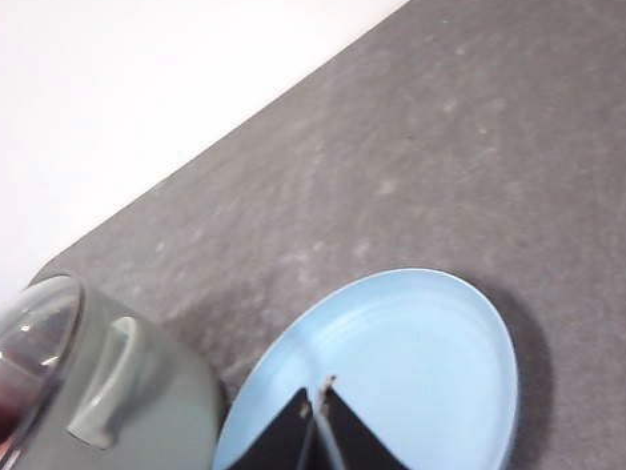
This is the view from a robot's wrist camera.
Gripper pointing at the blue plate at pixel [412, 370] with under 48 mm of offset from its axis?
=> No.
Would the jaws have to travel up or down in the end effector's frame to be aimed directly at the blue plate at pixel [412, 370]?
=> down
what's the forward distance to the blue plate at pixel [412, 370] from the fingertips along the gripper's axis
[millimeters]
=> 190
